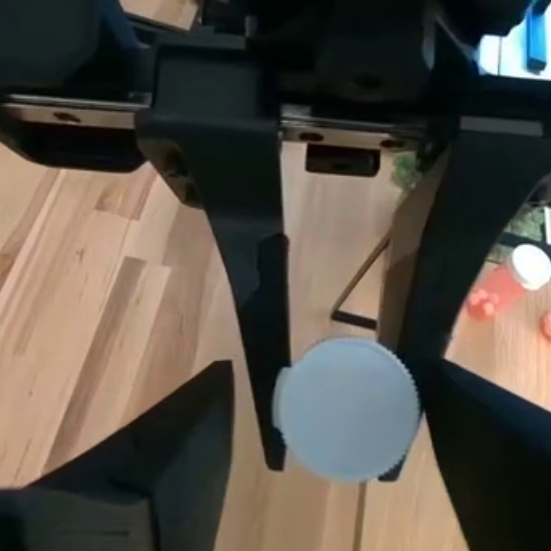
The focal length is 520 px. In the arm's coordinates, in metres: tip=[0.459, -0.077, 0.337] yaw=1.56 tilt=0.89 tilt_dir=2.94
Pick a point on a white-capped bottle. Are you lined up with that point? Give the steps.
White-capped bottle: at (347, 410)
Going straight down, the gripper lands at: (338, 378)
Offset right in the image ≈ 0.001 m
Offset up in the image ≈ -0.007 m
Image right, in the arm's axes = (cos(yaw), sin(yaw)) = (cos(1.56), sin(1.56)) = (0.011, 1.000)
Image up, in the arm's axes = (-sin(yaw), cos(yaw)) = (-1.000, 0.011)
Move = offset right × image right + offset up × image up = 0.001 × (0.011, 1.000) + (-0.007) × (-1.000, 0.011) = (0.007, 0.001) m
New position = tip + move = (0.459, -0.077) + (0.007, 0.001) = (0.466, -0.076) m
Distance to move = √(0.007² + 0.001²) = 0.007 m
Lined up (within 0.02 m)? 0.007 < 0.02, so yes
